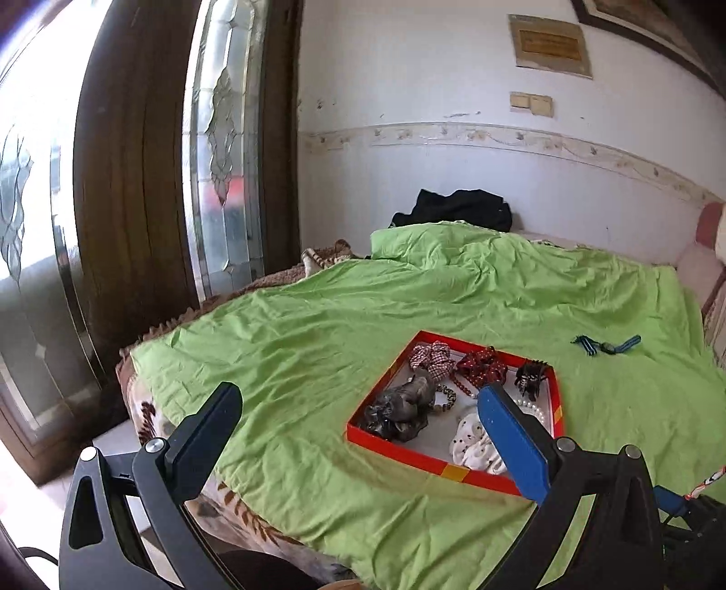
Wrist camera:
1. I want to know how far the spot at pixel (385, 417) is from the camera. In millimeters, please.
about 278 mm
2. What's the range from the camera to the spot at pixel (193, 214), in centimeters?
about 85.2 cm
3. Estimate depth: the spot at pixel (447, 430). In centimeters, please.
about 31.2 cm
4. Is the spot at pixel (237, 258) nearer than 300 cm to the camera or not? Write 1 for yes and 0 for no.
1
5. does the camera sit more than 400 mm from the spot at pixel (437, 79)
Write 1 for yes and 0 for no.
1
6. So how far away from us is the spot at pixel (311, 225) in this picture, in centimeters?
about 137.8 cm
